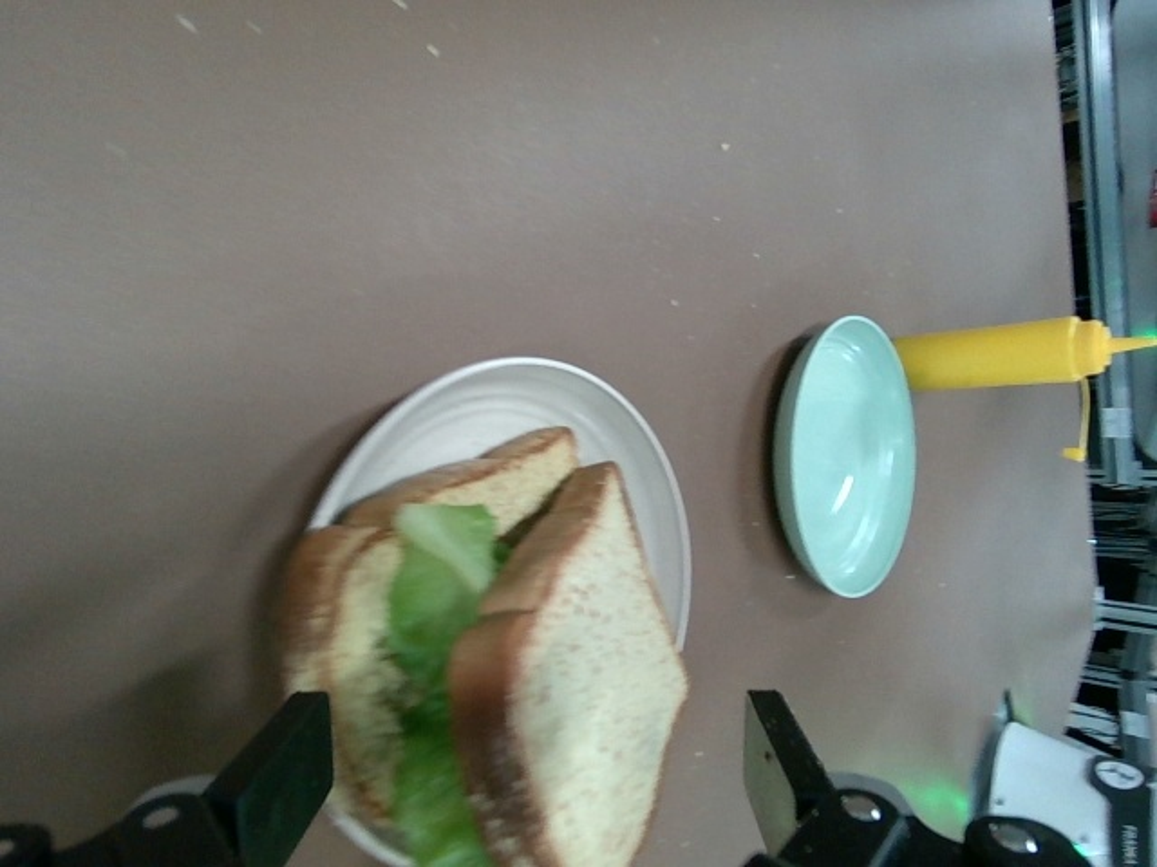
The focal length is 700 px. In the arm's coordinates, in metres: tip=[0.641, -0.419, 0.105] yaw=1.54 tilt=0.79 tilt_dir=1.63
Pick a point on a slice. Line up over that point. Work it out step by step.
Slice: at (568, 678)
Going straight down, the gripper lands at: (377, 639)
Offset right in the image ≈ 0.038 m
Offset up in the image ≈ -0.011 m
Image right, in the arm's axes = (cos(yaw), sin(yaw)) = (cos(1.54), sin(1.54)) = (0.031, 1.000)
Image up, in the arm's axes = (-sin(yaw), cos(yaw)) = (-1.000, 0.031)
Move = offset right × image right + offset up × image up = 0.038 × (0.031, 1.000) + (-0.011) × (-1.000, 0.031) = (0.012, 0.038) m
Target = tip + move = (0.641, -0.419) + (0.012, 0.038) = (0.653, -0.381) m
Distance to move = √(0.012² + 0.038²) = 0.040 m
Lined up before moving (within 0.02 m)? 0.040 ≥ 0.02, so no
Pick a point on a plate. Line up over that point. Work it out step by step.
Plate: at (845, 428)
Going straight down, the gripper lands at: (377, 639)
Offset right in the image ≈ 0.409 m
Offset up in the image ≈ 0.060 m
Image right, in the arm's axes = (cos(yaw), sin(yaw)) = (cos(1.54), sin(1.54)) = (0.031, 1.000)
Image up, in the arm's axes = (-sin(yaw), cos(yaw)) = (-1.000, 0.031)
Move = offset right × image right + offset up × image up = 0.409 × (0.031, 1.000) + 0.060 × (-1.000, 0.031) = (-0.047, 0.411) m
Target = tip + move = (0.641, -0.419) + (-0.047, 0.411) = (0.594, -0.008) m
Distance to move = √((-0.047)² + 0.411²) = 0.414 m
Lined up before moving (within 0.02 m)? 0.414 ≥ 0.02, so no
